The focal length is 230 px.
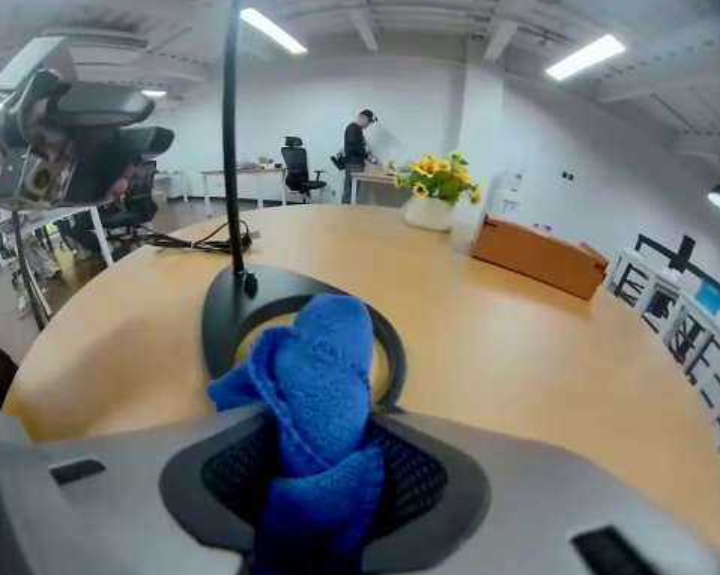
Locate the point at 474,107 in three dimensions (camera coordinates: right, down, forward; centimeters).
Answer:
(164.6, -244.1, 251.3)

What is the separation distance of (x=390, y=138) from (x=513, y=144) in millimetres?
1840

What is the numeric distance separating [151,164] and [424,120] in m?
3.656

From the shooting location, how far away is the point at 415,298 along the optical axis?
26.0 cm

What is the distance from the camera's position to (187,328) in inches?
6.57

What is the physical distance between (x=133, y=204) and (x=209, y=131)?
3026 millimetres

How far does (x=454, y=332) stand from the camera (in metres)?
0.214

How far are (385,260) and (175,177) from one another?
6.306 meters

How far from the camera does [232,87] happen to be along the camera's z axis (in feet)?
0.411

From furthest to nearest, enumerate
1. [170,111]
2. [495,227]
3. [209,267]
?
[170,111] > [495,227] > [209,267]

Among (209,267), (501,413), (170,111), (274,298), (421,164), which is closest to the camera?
(501,413)

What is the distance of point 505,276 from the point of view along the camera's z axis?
1.137 ft

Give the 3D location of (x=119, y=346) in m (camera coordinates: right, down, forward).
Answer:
(-0.208, 0.053, 0.129)

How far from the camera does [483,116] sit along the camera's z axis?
100.52 inches

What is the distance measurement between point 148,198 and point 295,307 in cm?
283.5

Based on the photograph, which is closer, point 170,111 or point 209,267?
point 209,267

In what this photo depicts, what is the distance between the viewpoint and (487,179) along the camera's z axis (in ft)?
9.786

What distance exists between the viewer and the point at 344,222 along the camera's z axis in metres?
0.509

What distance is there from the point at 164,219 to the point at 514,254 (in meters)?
4.544

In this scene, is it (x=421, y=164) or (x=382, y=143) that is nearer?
(x=421, y=164)

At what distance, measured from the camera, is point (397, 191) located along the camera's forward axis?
3537mm

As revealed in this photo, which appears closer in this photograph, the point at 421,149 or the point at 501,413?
the point at 501,413

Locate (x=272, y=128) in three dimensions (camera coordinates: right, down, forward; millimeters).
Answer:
(-1452, -2840, 3304)
